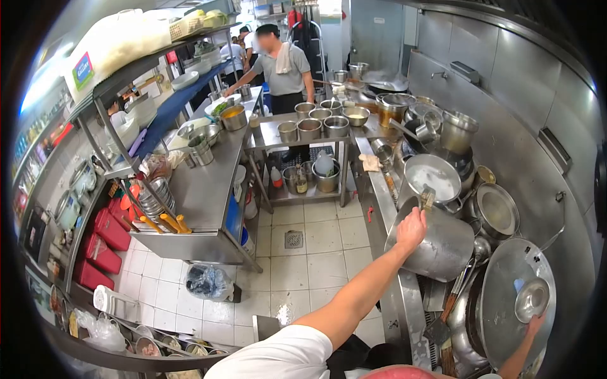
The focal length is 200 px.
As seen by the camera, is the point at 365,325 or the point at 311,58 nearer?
the point at 365,325

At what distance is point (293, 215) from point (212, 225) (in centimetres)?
102.6

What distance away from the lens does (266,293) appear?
4.444 ft

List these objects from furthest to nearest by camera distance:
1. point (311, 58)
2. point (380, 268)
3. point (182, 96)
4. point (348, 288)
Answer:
point (311, 58), point (182, 96), point (380, 268), point (348, 288)

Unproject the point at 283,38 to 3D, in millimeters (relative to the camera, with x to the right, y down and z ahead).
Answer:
(-686, -3543, 3618)

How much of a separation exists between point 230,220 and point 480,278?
4.356ft

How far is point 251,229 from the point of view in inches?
60.72

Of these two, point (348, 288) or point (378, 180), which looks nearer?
point (348, 288)

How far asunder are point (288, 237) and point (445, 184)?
1.330m

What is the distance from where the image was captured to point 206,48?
120.2cm

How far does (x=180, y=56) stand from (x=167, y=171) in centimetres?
246.4

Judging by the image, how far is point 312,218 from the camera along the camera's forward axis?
1771 millimetres

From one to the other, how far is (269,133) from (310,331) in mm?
3293

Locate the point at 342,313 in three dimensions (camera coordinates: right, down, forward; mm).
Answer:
(47, 197, 258)

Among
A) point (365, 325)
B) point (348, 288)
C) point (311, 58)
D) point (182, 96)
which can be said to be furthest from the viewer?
point (311, 58)

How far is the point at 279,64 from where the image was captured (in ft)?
4.632

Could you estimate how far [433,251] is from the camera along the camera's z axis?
0.481m

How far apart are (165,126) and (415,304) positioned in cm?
130.2

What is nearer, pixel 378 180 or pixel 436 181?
pixel 436 181

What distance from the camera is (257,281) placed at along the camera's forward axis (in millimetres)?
1396

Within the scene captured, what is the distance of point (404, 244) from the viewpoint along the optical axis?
43.9 cm

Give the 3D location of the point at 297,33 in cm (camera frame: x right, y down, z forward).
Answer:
(-21.3, -216.5, 212.9)

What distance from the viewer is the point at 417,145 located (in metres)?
0.931
